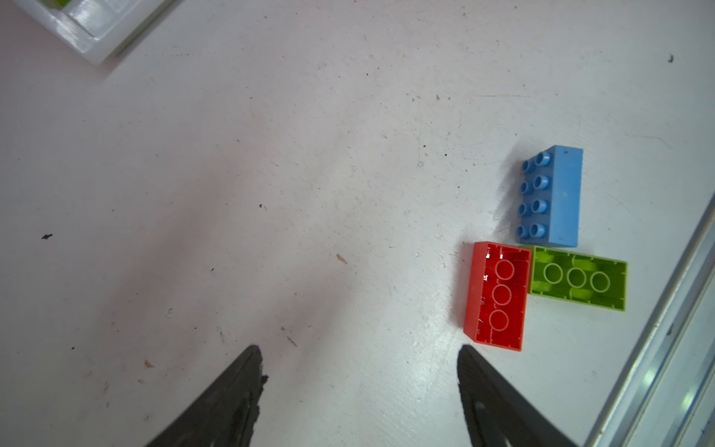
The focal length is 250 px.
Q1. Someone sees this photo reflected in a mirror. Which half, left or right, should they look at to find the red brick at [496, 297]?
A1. Left.

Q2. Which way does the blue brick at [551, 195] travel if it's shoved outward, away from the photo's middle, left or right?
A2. Right.

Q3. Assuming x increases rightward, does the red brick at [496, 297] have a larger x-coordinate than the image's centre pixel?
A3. Yes.

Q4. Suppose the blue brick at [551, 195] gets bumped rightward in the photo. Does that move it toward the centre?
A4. No.

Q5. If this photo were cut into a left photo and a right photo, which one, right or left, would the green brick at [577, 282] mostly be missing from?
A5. Left.

